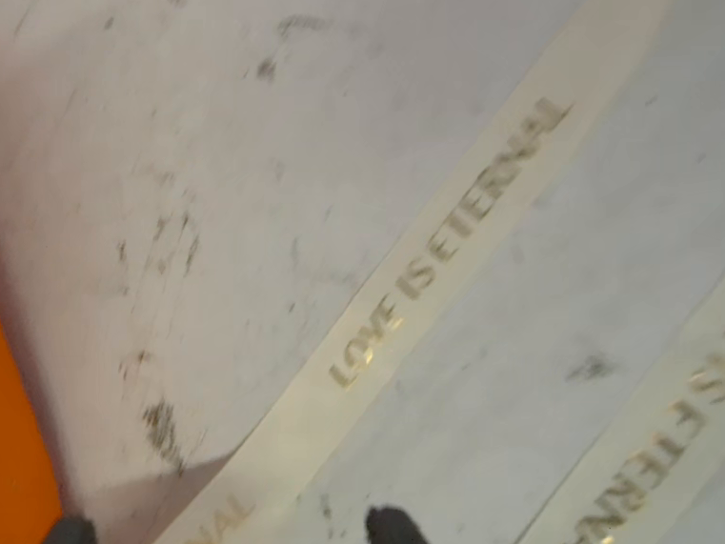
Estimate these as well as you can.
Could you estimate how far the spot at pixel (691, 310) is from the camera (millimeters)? 211 mm
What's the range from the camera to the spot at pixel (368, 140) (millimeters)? 234 mm
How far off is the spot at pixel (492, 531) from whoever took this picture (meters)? 0.225 m
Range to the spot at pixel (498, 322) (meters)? 0.224 m
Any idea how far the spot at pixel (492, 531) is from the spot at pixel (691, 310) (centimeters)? 8.5 cm
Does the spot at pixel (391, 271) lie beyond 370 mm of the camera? no
